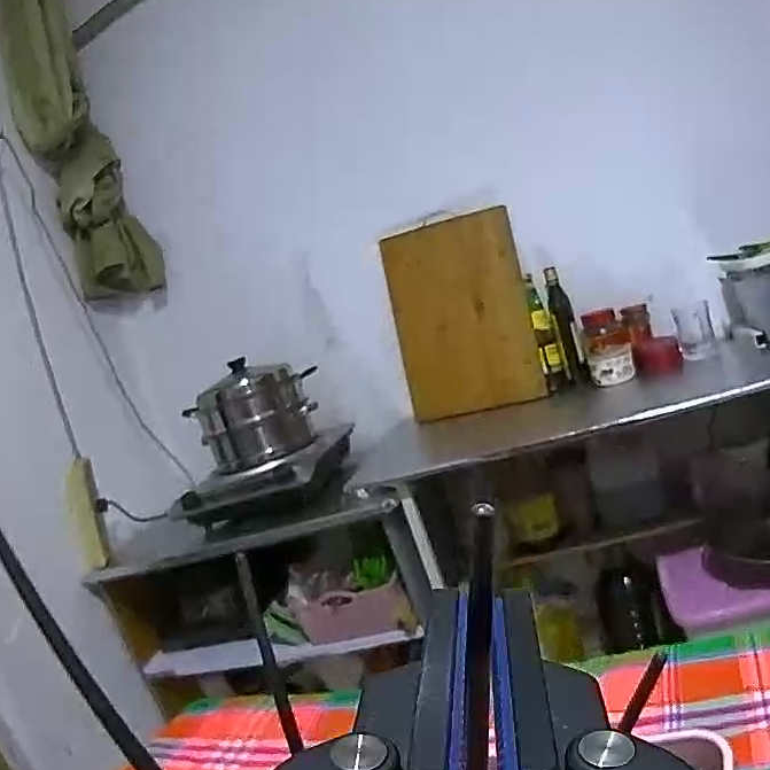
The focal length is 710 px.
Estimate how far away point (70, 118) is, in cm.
135.2
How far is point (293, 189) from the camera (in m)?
1.588
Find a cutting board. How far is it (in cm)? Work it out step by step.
Pixel: (453, 272)
Endpoints: (396, 327), (524, 301)
Size in the image = √((524 − 396)² + (327 − 301)²) = 131 px
Actual size ≈ 30.3 cm
Distance = focal length × actual size / size in the image = 710 × 30.3 / 131 = 164.2 cm
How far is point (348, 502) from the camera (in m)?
1.281
